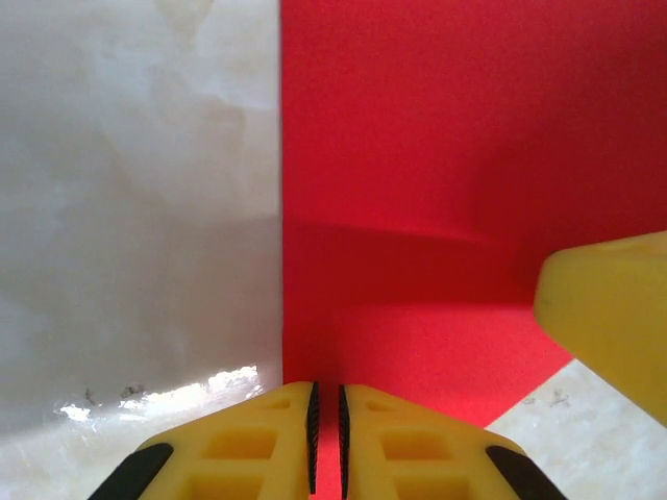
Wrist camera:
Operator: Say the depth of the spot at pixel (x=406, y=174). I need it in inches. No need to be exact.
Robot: Estimated at 4 inches.
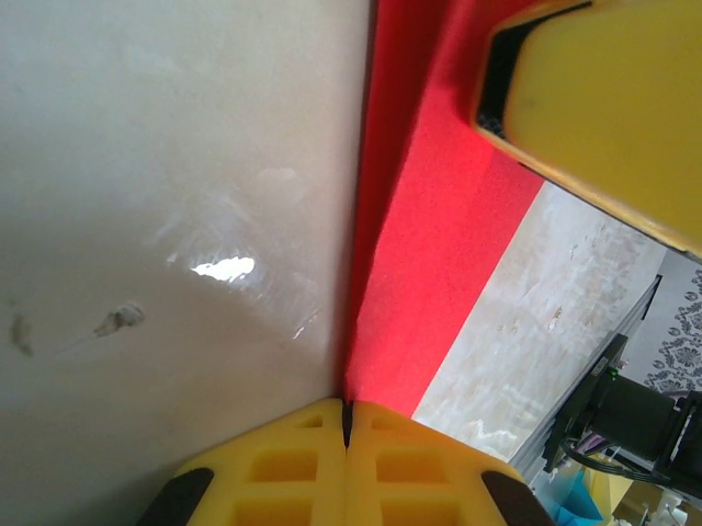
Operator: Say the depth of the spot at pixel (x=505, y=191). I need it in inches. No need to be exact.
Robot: Estimated at 4 inches.
